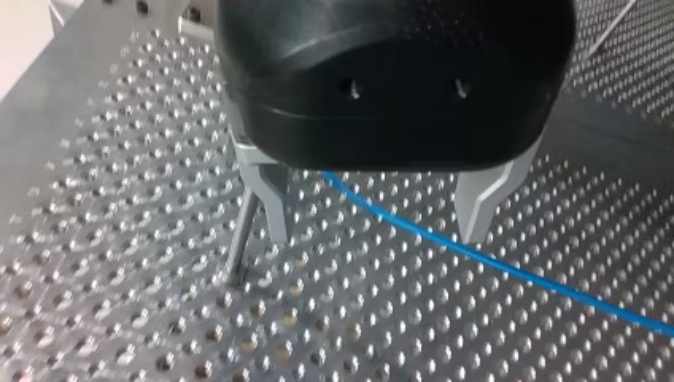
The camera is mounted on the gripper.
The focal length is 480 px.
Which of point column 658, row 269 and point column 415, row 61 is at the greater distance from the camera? Point column 658, row 269.
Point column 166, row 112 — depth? 34.9 cm.
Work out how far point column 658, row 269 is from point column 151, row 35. 46.3 cm.
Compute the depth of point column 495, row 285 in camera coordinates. 35.0 cm.
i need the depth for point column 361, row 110 8.0 cm.
